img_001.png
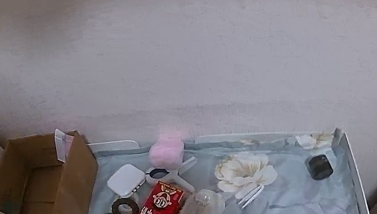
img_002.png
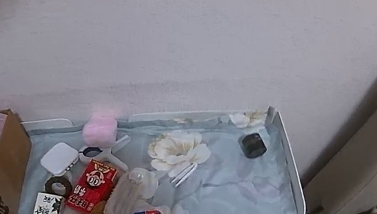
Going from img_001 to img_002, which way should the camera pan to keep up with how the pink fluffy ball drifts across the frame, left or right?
Left.
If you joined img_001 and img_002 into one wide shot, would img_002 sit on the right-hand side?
Yes.
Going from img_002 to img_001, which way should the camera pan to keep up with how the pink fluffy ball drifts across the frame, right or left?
Right.
